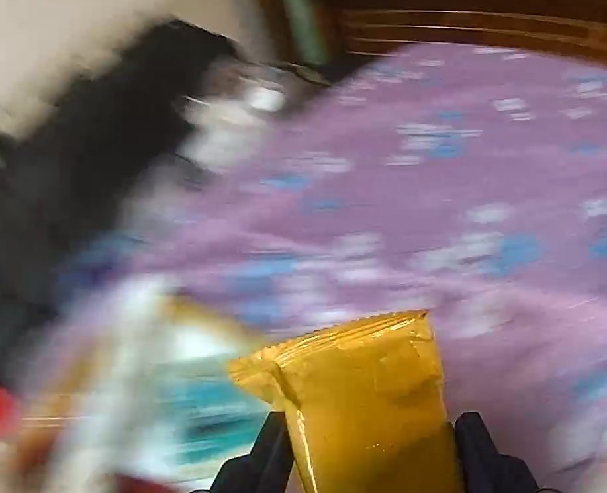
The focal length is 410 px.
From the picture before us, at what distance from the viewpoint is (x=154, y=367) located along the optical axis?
0.24 meters

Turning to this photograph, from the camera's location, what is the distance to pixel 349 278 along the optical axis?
0.754 ft

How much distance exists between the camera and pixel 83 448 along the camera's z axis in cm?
16.9

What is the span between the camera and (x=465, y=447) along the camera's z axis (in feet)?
0.29

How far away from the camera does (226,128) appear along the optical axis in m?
0.97

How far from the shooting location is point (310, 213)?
12.64 inches

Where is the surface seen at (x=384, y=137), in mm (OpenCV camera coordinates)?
(74, -107, 378)

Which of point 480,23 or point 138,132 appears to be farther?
point 138,132

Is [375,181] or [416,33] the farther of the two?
[416,33]

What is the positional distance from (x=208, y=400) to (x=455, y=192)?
22.7cm

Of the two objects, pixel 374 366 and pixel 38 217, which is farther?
pixel 38 217

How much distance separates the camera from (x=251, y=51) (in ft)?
5.05

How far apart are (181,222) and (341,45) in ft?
3.67

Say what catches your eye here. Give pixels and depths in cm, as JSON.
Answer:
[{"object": "orange plastic packet", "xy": [371, 426], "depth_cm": 10.0}, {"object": "purple flowered cloth", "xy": [510, 214], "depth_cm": 26.2}]

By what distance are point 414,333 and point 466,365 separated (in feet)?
0.33

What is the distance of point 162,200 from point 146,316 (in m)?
0.64

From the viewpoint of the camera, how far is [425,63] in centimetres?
49.9

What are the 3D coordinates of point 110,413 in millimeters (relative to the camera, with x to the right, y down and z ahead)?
(-111, 86, 194)
